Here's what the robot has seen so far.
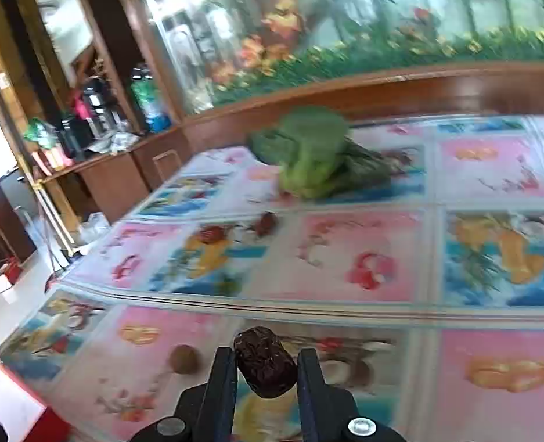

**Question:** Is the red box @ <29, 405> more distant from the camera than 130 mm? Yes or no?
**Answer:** Yes.

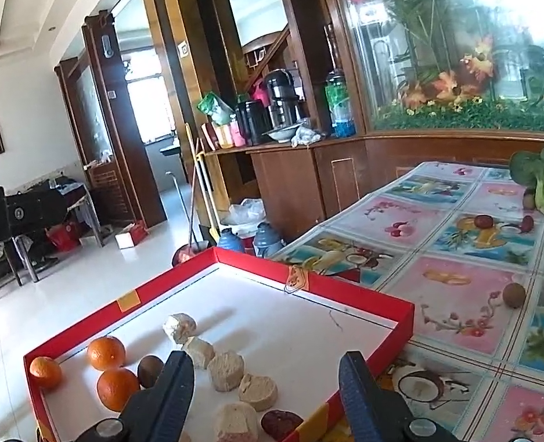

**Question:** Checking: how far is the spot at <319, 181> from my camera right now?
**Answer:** It's roughly 1602 mm from the lens.

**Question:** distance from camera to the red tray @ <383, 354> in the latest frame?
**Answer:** Maybe 215 mm.

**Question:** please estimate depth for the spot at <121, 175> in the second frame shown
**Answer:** It's 3541 mm away.

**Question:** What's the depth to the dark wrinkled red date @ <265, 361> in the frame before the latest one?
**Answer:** Looks like 108 mm.

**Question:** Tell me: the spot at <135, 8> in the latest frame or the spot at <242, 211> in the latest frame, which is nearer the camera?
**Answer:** The spot at <242, 211> in the latest frame, it seems.

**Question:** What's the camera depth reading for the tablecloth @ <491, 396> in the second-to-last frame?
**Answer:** I'd say 148 mm.

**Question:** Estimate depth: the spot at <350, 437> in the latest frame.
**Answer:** Approximately 183 mm.

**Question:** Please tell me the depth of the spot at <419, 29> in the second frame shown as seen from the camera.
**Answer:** The spot at <419, 29> in the second frame shown sits about 1219 mm away.

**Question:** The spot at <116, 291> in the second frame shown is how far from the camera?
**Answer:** Roughly 2260 mm from the viewpoint.

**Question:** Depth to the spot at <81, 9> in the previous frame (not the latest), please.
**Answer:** I'd estimate 1240 mm.

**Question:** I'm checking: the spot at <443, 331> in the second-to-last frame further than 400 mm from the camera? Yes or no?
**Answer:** No.

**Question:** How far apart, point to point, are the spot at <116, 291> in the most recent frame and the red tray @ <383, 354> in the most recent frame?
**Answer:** Straight line: 2371 mm.

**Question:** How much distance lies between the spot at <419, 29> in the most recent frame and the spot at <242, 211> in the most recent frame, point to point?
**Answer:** Around 1360 mm, point to point.

